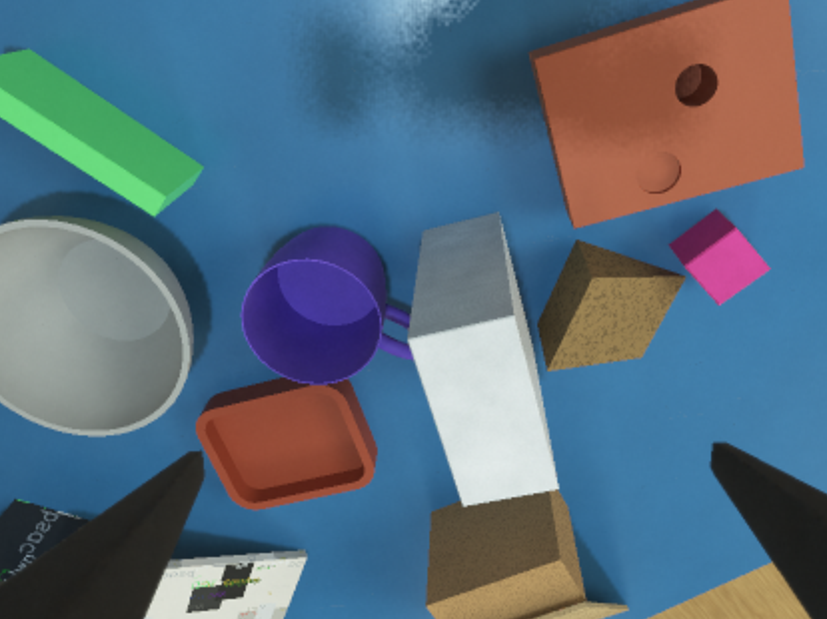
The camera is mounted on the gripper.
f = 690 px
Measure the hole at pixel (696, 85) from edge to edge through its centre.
0.9 inches
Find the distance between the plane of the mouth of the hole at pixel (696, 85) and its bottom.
1.1 inches
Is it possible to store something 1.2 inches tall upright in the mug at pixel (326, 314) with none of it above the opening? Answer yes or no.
yes
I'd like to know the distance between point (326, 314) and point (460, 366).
7.2 inches
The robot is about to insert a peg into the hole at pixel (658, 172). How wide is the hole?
1.0 inches
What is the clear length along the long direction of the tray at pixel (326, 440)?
4.2 inches
